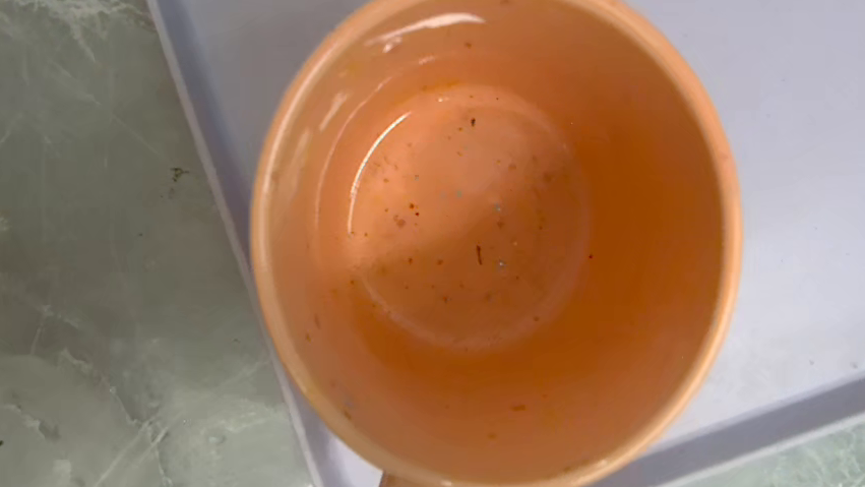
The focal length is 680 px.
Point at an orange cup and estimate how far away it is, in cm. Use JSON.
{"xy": [498, 194], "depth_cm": 20.2}
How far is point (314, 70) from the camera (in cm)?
11.8
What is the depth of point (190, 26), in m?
0.21
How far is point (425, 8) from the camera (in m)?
0.12
